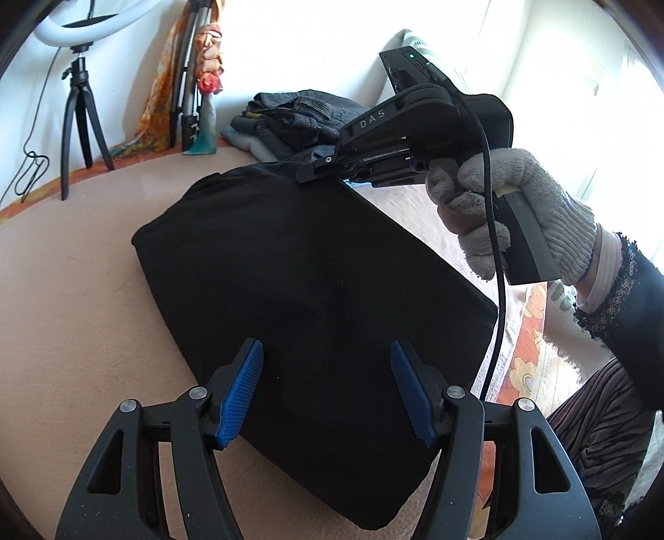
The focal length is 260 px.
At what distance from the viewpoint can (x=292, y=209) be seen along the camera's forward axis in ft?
0.635

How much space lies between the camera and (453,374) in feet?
0.401

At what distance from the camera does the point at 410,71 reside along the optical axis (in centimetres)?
14.0

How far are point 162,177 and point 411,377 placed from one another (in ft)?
1.201

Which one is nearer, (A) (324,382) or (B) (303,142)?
(A) (324,382)

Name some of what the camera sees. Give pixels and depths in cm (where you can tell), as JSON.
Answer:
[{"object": "black pants", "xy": [299, 273], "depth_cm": 15.9}, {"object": "pink blanket", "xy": [74, 299]}]

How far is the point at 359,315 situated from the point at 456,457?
0.101 m

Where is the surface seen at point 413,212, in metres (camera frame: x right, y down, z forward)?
(0.135, -0.101, 0.375)

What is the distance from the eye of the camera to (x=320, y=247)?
172 millimetres

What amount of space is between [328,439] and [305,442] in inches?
0.45

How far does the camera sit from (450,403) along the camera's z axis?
6.7cm

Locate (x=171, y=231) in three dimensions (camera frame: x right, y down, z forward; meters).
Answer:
(-0.128, -0.037, 0.177)

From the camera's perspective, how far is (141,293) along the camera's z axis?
156 mm

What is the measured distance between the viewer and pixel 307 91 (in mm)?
436

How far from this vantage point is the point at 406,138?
15.1 centimetres

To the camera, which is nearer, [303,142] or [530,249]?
[530,249]

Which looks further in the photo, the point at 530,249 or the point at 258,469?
the point at 530,249

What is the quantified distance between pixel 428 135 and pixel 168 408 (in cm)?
20.2
